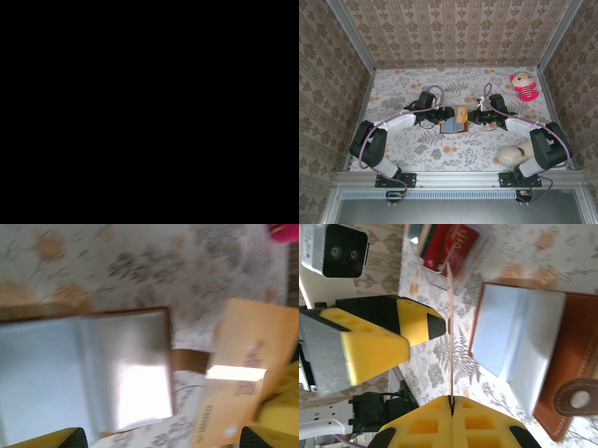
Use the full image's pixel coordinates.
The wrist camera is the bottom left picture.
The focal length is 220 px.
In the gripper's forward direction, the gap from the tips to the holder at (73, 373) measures 0.060m.
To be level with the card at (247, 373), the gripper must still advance 0.032m.
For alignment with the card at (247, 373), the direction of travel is right.
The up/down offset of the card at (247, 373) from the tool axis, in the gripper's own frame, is 0.012m up.
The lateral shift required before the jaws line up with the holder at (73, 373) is 0.061m left.
